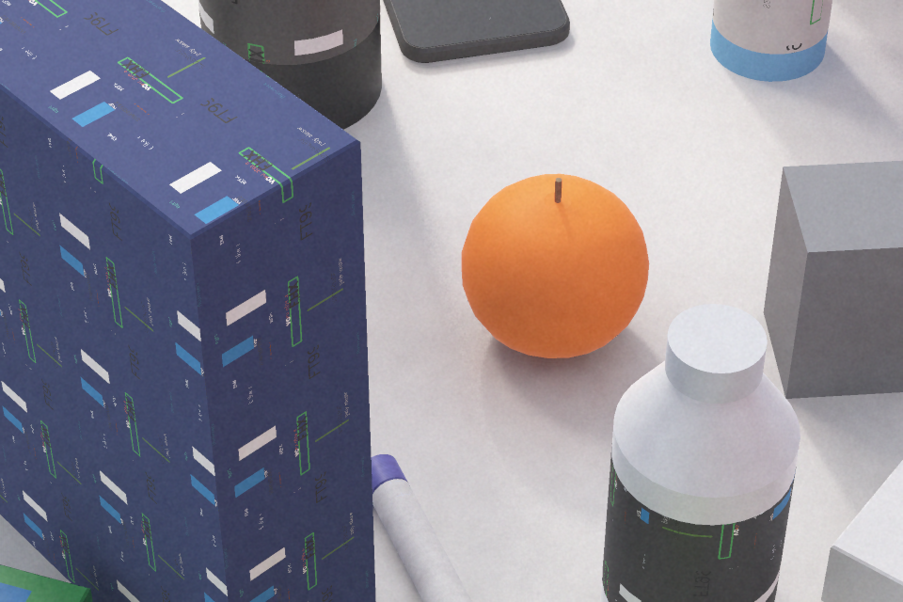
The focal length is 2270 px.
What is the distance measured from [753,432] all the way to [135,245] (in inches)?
8.01

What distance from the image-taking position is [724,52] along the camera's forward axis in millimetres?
987

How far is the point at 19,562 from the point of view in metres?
0.788

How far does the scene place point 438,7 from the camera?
101.0cm

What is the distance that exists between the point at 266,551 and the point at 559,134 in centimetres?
33.1

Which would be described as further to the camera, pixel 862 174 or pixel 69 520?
pixel 862 174

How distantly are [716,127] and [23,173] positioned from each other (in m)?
0.400

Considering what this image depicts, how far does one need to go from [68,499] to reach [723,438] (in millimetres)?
216

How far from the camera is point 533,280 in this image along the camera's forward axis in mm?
817

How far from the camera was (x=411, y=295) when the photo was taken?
2.907 ft

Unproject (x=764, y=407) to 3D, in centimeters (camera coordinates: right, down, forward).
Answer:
(9.6, 3.3, 69.3)

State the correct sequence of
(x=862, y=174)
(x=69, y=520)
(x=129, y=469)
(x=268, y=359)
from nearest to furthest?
(x=268, y=359) < (x=129, y=469) < (x=69, y=520) < (x=862, y=174)

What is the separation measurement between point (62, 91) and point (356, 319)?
105 mm

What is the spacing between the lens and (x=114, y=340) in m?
0.647

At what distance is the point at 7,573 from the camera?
0.734 meters

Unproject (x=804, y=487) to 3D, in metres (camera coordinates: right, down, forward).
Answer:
(0.127, 0.067, 0.814)

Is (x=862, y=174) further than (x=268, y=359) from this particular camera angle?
Yes

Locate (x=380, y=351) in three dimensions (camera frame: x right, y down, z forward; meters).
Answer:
(-0.027, 0.019, 0.864)

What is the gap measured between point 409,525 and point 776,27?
30.7 centimetres

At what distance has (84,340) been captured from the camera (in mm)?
664

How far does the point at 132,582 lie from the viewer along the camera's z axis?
2.407 feet

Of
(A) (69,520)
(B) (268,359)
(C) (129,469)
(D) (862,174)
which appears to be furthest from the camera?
(D) (862,174)

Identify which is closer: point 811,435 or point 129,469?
point 129,469
